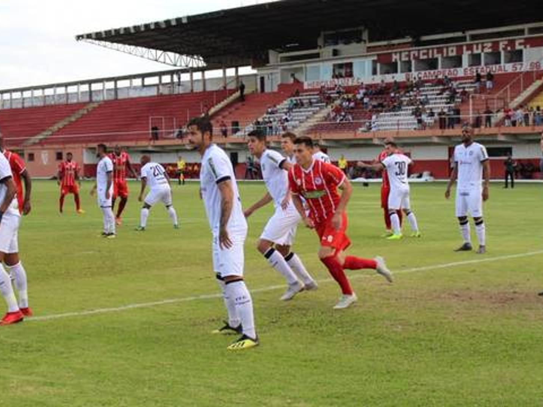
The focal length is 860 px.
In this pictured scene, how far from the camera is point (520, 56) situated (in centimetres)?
5354

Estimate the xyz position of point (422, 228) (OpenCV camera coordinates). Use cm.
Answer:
(345, 57, 1951)

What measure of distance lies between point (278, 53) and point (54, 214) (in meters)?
46.0

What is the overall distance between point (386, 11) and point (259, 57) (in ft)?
58.6

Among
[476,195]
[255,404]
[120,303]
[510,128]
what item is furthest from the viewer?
[510,128]

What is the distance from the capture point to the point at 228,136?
61.0 meters

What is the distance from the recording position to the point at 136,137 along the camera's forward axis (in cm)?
6844

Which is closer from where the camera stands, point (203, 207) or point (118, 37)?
point (203, 207)

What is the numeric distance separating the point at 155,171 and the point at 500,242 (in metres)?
8.84

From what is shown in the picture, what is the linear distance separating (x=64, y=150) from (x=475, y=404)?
6944 centimetres

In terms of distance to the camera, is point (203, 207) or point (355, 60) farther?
point (355, 60)

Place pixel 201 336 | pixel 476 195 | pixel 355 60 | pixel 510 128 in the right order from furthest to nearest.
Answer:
pixel 355 60 → pixel 510 128 → pixel 476 195 → pixel 201 336

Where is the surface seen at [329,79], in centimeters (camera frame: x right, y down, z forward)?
(433, -923, 6361)

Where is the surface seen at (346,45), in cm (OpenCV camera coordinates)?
(559, -1172, 6360)

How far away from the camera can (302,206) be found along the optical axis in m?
9.88

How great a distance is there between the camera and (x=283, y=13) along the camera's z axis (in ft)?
194

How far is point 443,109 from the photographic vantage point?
51884 mm

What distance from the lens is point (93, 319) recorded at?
889cm

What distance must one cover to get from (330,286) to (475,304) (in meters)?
2.25

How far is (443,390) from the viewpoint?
591 cm

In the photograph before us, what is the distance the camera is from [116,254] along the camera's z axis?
15118mm

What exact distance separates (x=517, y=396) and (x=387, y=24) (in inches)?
2251

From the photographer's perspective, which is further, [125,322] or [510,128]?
[510,128]
